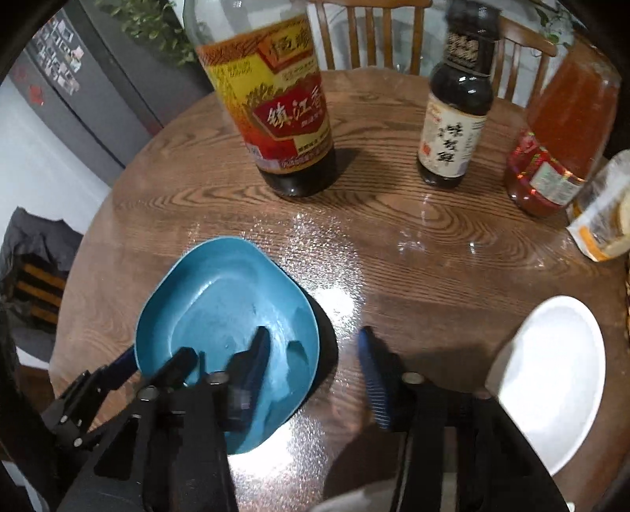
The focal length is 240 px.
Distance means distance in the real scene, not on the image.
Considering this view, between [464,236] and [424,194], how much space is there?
0.046 meters

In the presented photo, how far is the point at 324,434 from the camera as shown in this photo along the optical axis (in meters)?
0.126

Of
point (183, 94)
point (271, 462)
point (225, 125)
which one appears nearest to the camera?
point (271, 462)

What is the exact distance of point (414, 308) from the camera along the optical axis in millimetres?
146

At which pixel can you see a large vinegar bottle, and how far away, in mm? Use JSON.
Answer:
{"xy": [276, 99], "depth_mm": 100}

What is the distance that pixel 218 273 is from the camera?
16.7 centimetres

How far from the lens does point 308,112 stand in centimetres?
11.7

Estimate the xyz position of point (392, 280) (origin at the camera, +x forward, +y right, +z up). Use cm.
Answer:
(15.5, 5.3, -0.8)

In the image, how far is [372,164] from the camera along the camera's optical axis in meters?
0.192

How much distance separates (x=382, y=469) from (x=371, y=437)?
0.026m

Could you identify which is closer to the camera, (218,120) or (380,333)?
(380,333)

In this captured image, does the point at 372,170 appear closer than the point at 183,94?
Yes

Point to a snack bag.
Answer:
(603, 221)

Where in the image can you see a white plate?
(551,378)

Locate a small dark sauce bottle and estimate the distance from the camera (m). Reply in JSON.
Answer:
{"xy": [453, 118], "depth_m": 0.109}

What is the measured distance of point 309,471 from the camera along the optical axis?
0.385 ft

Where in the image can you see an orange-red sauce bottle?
[559,130]

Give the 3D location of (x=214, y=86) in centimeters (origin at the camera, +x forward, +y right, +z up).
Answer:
(9.6, -5.3, 9.9)

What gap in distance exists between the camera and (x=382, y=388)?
0.246ft

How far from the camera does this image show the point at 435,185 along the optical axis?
0.171 m

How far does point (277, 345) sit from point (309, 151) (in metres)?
0.124

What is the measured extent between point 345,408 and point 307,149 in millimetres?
163
